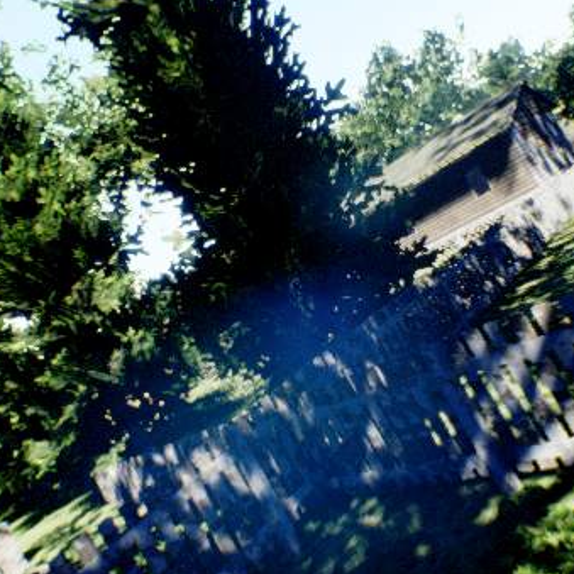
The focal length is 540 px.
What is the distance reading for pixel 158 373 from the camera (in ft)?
52.5

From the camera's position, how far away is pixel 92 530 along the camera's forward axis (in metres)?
12.2

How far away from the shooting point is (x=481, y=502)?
4.56 meters

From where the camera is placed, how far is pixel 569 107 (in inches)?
1343

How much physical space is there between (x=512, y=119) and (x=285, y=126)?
21457 millimetres

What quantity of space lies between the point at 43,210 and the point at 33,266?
1.45 m

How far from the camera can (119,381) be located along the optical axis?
13.0 meters

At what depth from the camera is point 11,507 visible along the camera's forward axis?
16802 mm

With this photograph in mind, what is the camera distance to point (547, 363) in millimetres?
3857

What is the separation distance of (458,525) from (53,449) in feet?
37.4

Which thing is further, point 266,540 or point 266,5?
point 266,5

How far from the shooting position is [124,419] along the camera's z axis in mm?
14008

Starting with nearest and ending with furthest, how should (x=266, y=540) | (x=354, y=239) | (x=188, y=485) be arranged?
1. (x=188, y=485)
2. (x=266, y=540)
3. (x=354, y=239)

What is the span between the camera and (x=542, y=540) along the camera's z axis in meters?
3.61

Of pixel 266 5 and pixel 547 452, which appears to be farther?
pixel 266 5

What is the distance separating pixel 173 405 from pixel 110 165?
25.4 meters

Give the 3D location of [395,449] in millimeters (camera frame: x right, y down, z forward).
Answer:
(1069, 1564, 5289)

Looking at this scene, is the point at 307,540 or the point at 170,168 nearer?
the point at 307,540

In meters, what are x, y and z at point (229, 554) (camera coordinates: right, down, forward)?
(-0.51, 2.46, 5.23)

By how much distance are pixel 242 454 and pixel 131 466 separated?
6.12 metres

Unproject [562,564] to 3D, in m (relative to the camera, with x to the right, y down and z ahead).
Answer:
(1.67, 1.67, 3.24)

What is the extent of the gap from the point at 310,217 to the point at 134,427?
28.2ft

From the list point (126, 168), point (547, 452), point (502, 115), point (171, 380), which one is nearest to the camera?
point (547, 452)
